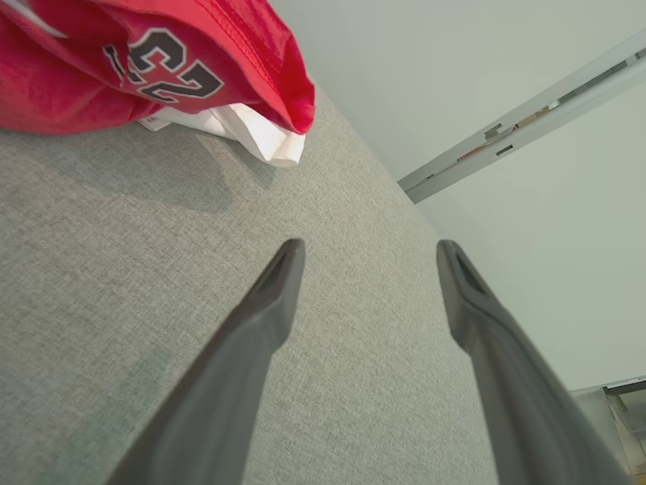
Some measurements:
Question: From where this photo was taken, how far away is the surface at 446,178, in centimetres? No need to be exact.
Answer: ~71 cm.

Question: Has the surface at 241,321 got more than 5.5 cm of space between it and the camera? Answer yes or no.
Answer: Yes.

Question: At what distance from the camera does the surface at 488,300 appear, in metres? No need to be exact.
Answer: ~0.08 m.

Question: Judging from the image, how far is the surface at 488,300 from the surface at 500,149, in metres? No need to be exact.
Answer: ~0.68 m.

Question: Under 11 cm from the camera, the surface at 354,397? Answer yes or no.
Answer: No.

